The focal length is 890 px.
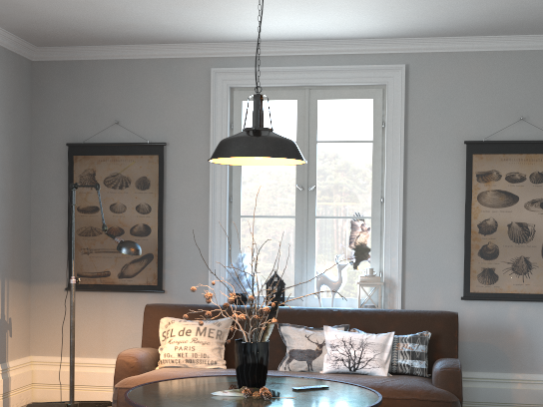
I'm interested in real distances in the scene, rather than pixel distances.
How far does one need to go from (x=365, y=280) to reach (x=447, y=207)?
80cm

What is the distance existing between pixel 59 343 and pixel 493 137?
3619 millimetres

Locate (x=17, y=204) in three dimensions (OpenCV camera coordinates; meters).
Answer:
(-1.91, 0.01, 6.68)

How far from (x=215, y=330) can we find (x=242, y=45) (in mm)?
2170

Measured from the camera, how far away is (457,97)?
253 inches

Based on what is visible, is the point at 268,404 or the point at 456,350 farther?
the point at 456,350

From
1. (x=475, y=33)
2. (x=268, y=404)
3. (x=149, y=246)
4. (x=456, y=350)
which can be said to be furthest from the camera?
(x=149, y=246)

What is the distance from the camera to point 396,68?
646 cm

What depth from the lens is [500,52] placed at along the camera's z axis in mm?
6386

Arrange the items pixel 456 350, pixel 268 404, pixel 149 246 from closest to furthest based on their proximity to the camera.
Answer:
pixel 268 404 < pixel 456 350 < pixel 149 246

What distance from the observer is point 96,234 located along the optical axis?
6.77 metres

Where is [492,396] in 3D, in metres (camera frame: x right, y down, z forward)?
(1.58, 1.38, 6.23)

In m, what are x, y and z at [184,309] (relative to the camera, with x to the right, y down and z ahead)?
(-0.60, 0.73, 6.07)

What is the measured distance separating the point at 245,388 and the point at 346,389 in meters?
0.61

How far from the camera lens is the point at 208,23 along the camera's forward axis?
240 inches

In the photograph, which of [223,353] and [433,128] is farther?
[433,128]

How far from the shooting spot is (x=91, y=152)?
22.3 ft

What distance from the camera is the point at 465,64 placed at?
6.42 metres

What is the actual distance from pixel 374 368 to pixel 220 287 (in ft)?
5.25

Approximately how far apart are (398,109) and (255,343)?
269 centimetres

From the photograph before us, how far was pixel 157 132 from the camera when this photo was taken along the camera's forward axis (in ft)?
22.2

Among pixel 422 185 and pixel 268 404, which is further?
pixel 422 185

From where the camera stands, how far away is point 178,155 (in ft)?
22.1
